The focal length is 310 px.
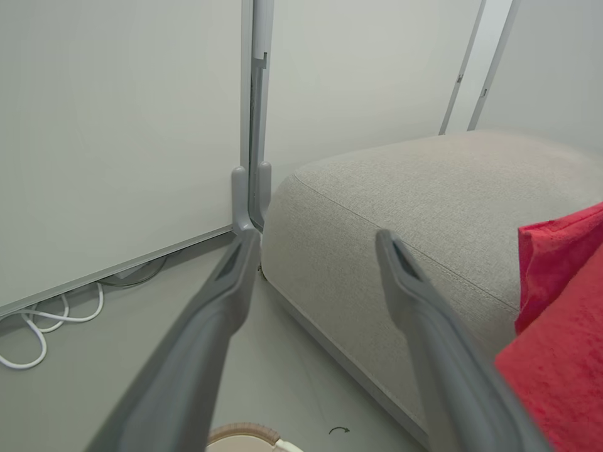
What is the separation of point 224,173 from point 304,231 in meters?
0.352

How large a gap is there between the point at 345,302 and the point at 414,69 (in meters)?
0.970

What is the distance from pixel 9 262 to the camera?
541 millimetres

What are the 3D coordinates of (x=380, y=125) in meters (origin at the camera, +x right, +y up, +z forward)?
(0.287, 0.367, 1.083)

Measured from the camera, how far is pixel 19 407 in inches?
19.70

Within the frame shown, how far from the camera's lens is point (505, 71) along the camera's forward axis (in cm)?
114.2

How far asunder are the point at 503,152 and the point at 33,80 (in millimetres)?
882

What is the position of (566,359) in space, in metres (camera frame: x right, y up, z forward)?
(0.160, -0.082, 0.171)

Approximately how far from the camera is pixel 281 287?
58.1cm

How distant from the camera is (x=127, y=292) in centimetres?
72.1

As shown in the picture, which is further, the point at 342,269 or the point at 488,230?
the point at 342,269

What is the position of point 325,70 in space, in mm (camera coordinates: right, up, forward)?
(63, 414, 798)

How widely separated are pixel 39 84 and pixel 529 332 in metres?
0.663

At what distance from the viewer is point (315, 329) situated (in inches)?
21.72

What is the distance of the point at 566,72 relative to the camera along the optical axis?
3.300 feet

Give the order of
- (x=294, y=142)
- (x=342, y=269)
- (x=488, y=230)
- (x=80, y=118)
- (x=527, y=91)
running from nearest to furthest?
(x=488, y=230), (x=342, y=269), (x=80, y=118), (x=294, y=142), (x=527, y=91)

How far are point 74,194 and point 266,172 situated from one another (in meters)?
0.415

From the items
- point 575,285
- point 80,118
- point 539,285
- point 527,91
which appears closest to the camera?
point 575,285

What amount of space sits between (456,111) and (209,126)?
1155 millimetres

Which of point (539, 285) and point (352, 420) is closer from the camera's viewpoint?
point (539, 285)

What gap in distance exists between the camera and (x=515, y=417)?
0.153 ft

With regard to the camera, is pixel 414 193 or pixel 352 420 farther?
pixel 352 420

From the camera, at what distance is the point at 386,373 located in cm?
41.7
